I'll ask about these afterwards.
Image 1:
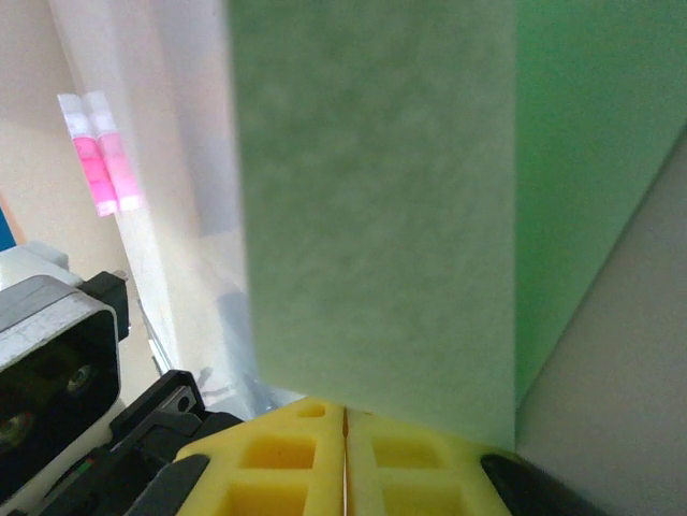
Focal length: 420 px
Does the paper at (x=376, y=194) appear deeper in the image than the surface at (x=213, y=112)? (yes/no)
no
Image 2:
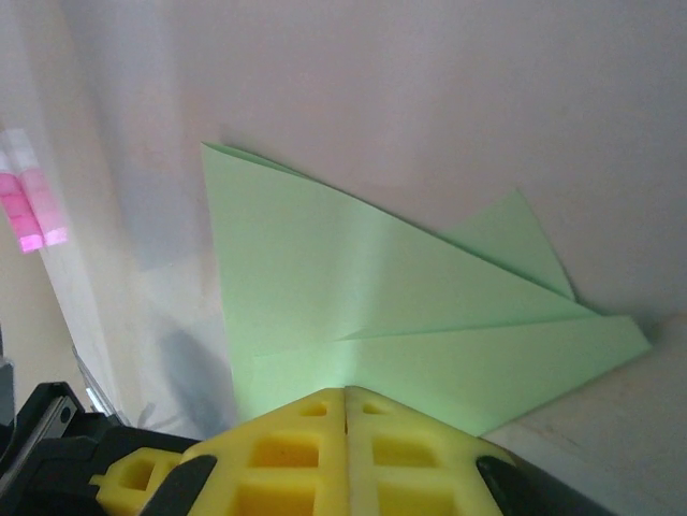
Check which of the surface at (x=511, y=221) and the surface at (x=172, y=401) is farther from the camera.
the surface at (x=172, y=401)
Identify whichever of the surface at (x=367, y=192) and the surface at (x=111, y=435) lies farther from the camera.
the surface at (x=111, y=435)
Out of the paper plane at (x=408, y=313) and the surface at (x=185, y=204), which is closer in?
the paper plane at (x=408, y=313)
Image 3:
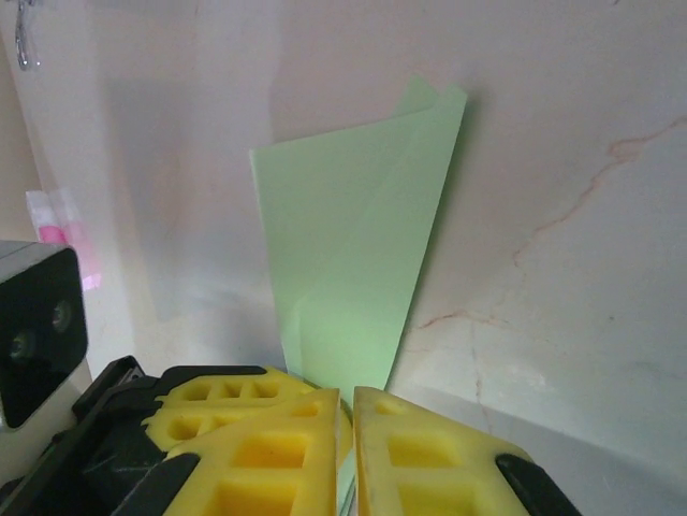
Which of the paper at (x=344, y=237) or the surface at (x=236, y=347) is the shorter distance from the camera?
the paper at (x=344, y=237)
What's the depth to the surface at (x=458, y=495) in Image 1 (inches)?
about 2 inches
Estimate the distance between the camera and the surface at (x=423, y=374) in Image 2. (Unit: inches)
about 3 inches
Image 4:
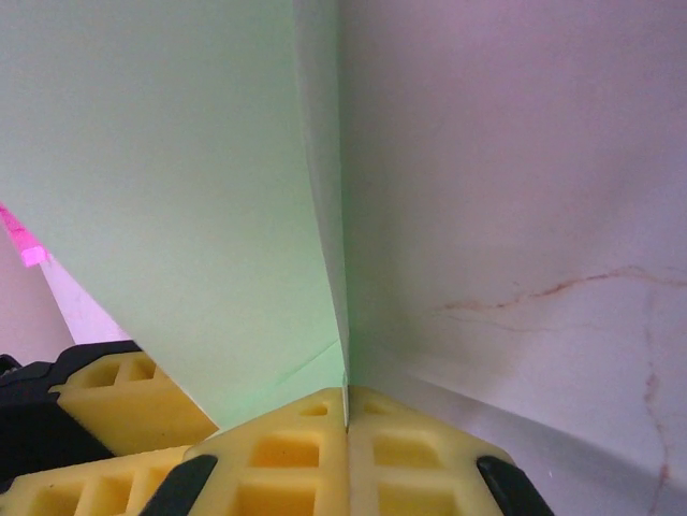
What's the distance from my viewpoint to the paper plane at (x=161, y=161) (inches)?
about 4 inches
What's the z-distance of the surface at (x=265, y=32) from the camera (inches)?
about 3 inches
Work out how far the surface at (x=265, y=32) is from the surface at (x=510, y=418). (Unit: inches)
about 4 inches
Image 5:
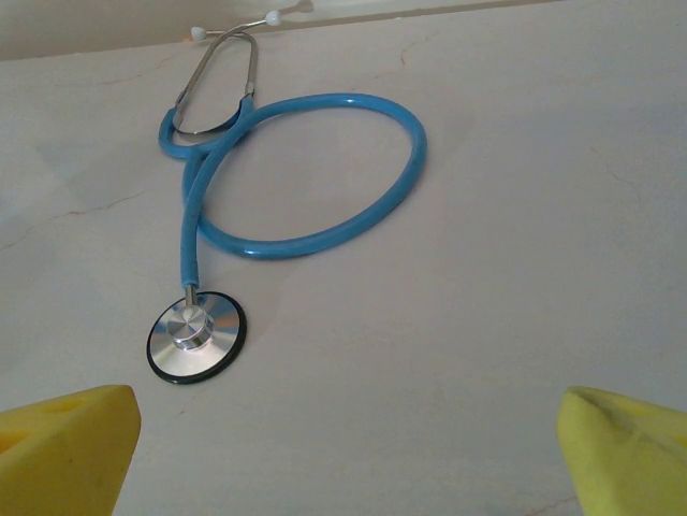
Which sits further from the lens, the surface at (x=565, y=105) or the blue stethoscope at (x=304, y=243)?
the surface at (x=565, y=105)
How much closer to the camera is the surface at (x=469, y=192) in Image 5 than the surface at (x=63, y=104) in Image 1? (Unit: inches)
10 inches
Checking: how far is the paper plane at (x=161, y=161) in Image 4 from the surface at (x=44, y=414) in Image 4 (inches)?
about 3 inches
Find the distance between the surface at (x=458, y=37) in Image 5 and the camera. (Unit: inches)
about 13 inches
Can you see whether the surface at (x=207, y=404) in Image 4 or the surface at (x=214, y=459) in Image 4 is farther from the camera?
the surface at (x=207, y=404) in Image 4
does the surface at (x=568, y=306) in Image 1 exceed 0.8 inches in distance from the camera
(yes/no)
yes
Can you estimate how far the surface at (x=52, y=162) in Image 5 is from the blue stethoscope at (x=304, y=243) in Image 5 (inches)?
about 9 inches
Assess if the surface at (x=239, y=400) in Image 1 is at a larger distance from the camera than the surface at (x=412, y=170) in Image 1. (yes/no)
yes
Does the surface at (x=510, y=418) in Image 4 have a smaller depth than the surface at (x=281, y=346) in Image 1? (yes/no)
no
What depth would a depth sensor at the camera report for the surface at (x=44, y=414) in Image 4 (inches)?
about 5 inches
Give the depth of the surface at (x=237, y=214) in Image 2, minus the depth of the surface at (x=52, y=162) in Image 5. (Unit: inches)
-8 inches
